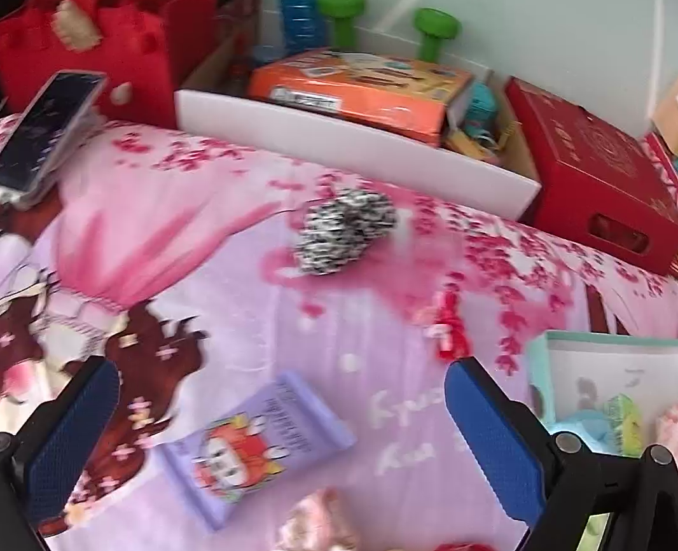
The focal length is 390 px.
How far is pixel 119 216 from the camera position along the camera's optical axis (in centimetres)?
29.7

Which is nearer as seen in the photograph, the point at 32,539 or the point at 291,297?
the point at 32,539

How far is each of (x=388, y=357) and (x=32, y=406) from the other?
10.21 inches

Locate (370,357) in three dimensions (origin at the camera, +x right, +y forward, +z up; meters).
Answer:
(0.024, 0.283, -0.060)

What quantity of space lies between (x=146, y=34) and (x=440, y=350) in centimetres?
40.3

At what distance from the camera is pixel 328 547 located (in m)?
0.183

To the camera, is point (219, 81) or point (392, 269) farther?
point (219, 81)

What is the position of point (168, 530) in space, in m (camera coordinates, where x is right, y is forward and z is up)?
(-0.094, 0.181, -0.156)

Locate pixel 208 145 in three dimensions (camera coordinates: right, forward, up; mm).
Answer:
(-133, 373, 135)

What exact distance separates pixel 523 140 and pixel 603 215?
6.52 inches

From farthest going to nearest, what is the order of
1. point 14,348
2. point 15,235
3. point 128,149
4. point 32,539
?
point 128,149
point 15,235
point 14,348
point 32,539

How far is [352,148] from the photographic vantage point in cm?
39.1

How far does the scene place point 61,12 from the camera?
0.285 m

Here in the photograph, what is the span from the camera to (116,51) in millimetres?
337

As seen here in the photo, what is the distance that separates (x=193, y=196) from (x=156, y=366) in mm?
161

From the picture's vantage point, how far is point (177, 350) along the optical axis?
249 mm

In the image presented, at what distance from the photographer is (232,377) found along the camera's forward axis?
0.814ft

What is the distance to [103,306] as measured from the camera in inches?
9.85

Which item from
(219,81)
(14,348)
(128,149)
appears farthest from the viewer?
(219,81)

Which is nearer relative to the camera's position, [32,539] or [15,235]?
[32,539]

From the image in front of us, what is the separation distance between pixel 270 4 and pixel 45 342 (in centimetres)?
60.6

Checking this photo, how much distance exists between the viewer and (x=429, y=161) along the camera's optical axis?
390 mm

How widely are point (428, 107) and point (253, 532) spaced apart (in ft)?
1.267
